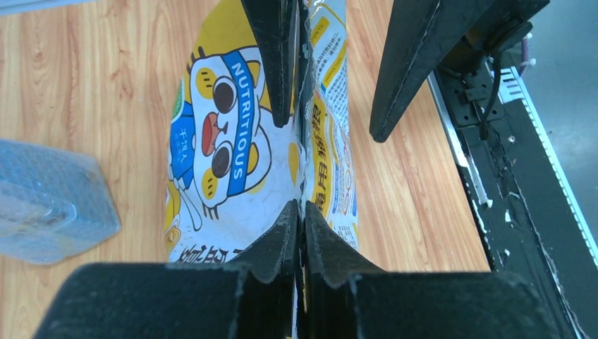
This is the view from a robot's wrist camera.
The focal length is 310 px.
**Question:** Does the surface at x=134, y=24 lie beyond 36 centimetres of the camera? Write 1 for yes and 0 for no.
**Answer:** 1

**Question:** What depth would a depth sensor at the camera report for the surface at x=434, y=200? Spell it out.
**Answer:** Thirty-nine centimetres

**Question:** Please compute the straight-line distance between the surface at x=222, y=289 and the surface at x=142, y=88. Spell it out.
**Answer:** Forty-eight centimetres

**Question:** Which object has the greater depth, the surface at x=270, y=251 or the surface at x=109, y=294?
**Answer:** The surface at x=270, y=251

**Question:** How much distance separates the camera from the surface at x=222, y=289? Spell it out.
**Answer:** Three centimetres

